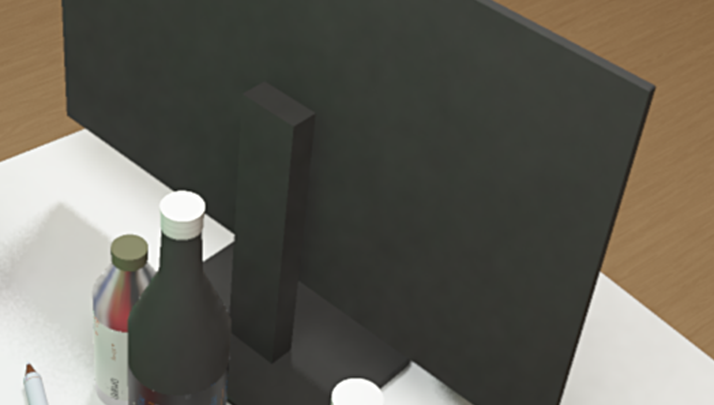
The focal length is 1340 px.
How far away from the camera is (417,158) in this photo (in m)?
0.983

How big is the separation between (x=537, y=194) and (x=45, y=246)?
1.864ft

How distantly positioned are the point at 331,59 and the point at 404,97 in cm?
7.0

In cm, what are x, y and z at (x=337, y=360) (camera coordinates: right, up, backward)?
(-1.8, -14.2, -120.8)

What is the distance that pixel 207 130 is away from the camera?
1.145 meters

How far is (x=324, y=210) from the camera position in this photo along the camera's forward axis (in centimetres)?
108.6

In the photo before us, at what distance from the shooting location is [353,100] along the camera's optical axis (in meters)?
1.000

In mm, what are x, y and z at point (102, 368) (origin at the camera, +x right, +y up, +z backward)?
(-214, -140, -1126)

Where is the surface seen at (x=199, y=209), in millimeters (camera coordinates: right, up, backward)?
(-107, -5, -907)

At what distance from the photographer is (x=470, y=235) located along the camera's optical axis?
3.223 feet

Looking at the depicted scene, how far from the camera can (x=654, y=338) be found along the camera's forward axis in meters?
1.284

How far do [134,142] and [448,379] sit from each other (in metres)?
0.375

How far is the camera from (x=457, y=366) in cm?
106.4

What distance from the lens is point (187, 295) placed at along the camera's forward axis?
0.941m

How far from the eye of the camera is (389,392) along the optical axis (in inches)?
47.25

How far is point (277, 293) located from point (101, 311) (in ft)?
0.495
